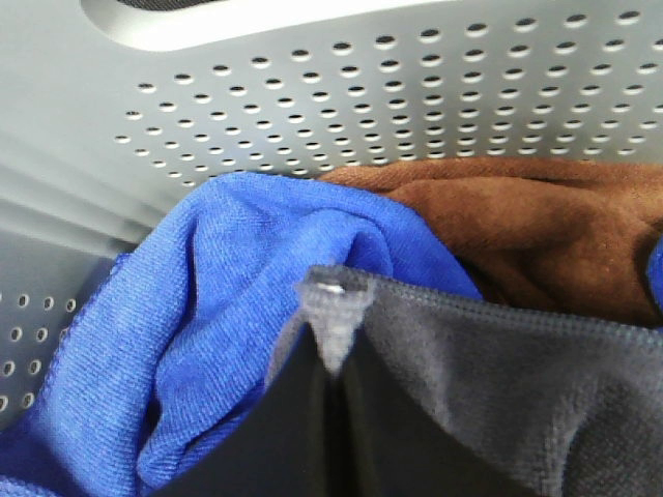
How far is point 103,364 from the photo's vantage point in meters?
0.155

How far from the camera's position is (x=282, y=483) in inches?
2.39

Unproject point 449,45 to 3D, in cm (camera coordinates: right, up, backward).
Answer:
(2.8, 4.3, -12.1)

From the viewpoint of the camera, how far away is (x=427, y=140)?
0.171 m

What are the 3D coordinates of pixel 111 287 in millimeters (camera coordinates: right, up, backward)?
(-72, -20, -170)

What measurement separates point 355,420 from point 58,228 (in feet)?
0.444

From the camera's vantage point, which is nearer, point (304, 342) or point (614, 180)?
point (304, 342)

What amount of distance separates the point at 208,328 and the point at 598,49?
12.7 cm

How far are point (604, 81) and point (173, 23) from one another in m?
0.108

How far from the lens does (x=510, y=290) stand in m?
0.173

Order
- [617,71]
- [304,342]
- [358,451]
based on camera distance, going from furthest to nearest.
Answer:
[617,71], [304,342], [358,451]

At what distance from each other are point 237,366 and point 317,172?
7.7 centimetres

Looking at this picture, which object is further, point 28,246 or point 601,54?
point 28,246

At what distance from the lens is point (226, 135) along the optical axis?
0.526 ft

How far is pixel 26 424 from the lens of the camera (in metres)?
0.158

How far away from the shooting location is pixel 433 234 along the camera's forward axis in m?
0.166

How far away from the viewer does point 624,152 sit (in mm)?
171

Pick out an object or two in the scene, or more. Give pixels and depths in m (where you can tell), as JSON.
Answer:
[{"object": "towel", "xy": [518, 404]}, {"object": "basket", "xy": [413, 94], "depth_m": 0.142}, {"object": "blue cloth", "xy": [237, 300], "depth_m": 0.154}, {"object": "brown cloth", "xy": [518, 229], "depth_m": 0.173}]
